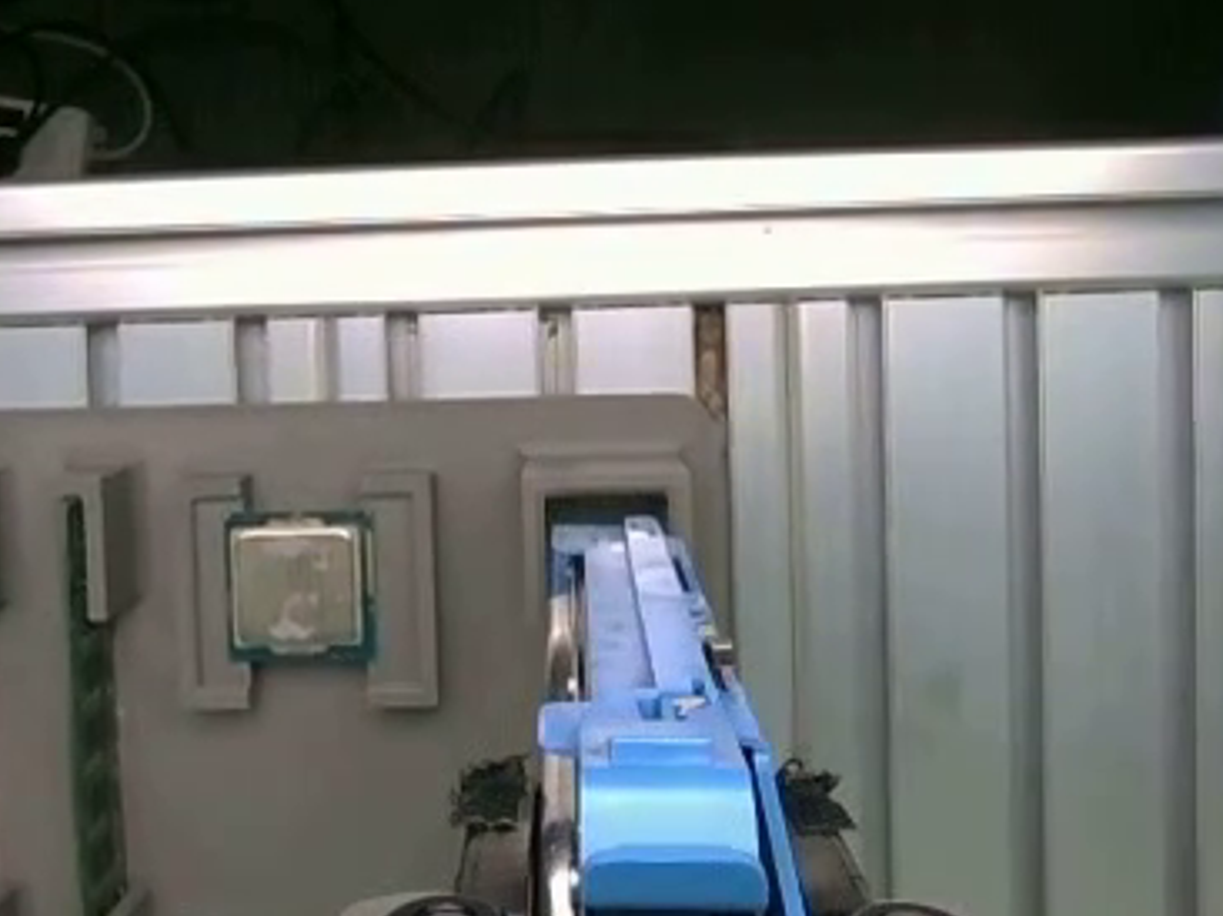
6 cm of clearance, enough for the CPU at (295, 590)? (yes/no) Yes
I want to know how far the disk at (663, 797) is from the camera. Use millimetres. Approximately 125 mm
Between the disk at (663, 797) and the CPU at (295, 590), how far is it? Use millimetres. Approximately 215 mm
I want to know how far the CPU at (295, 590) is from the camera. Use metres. Approximately 0.326 m
